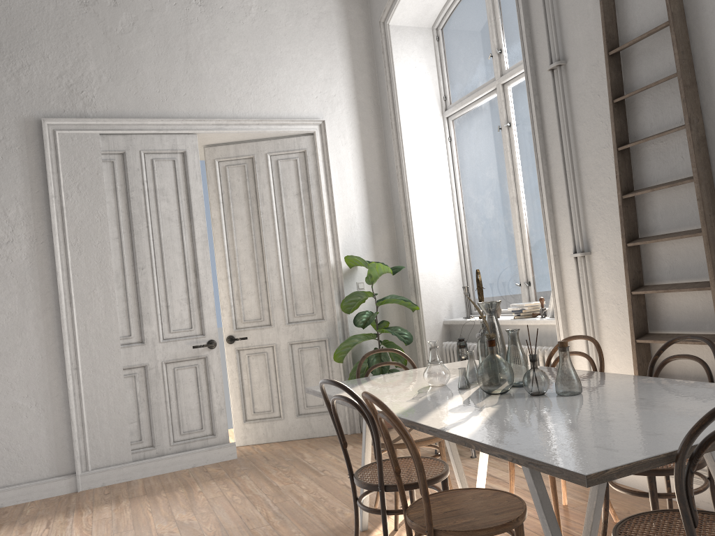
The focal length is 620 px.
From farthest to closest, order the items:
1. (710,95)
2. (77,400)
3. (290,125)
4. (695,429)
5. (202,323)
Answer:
(290,125) → (202,323) → (77,400) → (710,95) → (695,429)

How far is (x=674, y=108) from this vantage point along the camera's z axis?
307cm

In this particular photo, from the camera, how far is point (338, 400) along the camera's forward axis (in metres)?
3.01

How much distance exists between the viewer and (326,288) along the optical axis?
5.75 m

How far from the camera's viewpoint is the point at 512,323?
4.77m

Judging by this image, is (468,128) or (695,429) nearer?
(695,429)

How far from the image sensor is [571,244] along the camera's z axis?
3.82m

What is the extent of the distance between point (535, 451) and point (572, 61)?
8.98 feet

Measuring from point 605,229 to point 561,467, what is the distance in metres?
2.32

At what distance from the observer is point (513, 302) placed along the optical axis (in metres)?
5.24

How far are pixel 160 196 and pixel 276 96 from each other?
4.59 ft

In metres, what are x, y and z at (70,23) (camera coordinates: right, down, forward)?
(-2.34, -2.04, 5.04)

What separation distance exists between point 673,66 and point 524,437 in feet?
7.19

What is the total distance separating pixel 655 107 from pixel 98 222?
409cm

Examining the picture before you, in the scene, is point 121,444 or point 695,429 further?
point 121,444

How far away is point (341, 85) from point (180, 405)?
3.28 meters

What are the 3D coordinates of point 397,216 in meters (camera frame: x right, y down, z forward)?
(0.39, -0.55, 5.95)

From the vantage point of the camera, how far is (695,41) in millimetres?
2933

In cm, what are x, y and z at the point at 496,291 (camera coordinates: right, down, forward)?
(122, 16, 544)

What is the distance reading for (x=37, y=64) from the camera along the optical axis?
4926 mm

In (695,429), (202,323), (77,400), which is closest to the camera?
(695,429)

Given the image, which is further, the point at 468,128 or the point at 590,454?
the point at 468,128

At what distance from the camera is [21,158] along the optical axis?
15.9 ft
